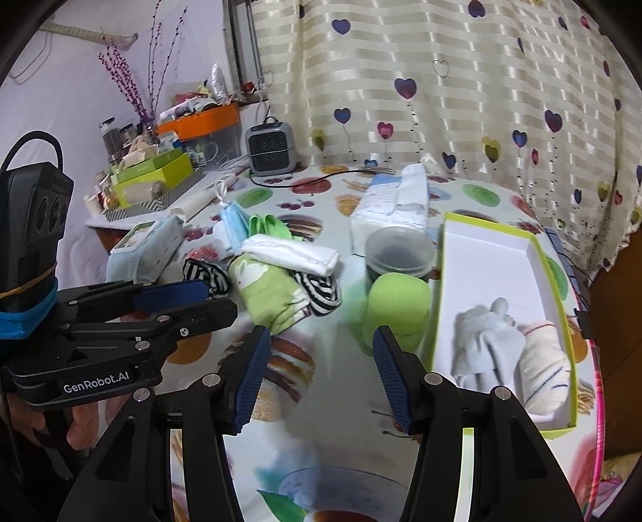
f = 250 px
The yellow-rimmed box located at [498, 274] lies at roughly 254 millimetres from the camera.
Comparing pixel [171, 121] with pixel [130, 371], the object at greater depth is pixel [171, 121].
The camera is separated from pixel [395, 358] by 90 millimetres.
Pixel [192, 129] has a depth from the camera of 617 millimetres.
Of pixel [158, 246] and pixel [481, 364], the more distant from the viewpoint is pixel [158, 246].
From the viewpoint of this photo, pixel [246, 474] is 134 millimetres away.
